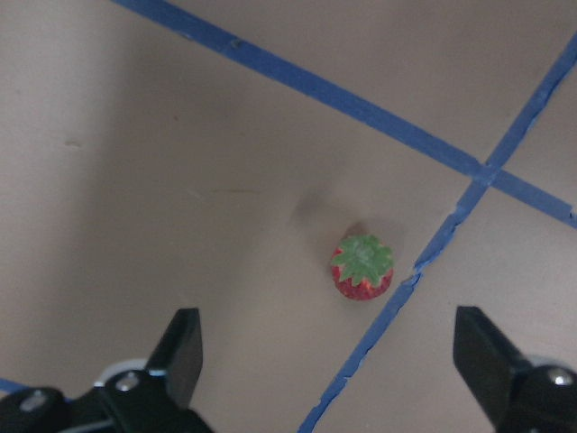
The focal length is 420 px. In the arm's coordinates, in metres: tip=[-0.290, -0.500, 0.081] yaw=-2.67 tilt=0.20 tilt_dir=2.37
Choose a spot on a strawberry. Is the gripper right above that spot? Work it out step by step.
Strawberry: at (361, 262)
Going straight down, the gripper lands at: (311, 238)
Gap right in the picture ≈ 0.022 m
Gap up in the picture ≈ -0.001 m
Picture right, in the arm's axes = (cos(yaw), sin(yaw)) = (cos(-2.67), sin(-2.67)) = (-0.891, -0.454)
Picture up, in the arm's axes = (-sin(yaw), cos(yaw)) = (0.454, -0.891)
Move = gap right * picture right + gap up * picture up = 0.022 * (-0.891, -0.454) + (-0.001) * (0.454, -0.891) = (-0.020, -0.009) m
Goal = tip + move = (-0.290, -0.500) + (-0.020, -0.009) = (-0.310, -0.509) m
Length of the move = sqrt((-0.020)^2 + (-0.009)^2) = 0.022 m
Lined up (within 0.02 m)? 0.022 >= 0.02, so no
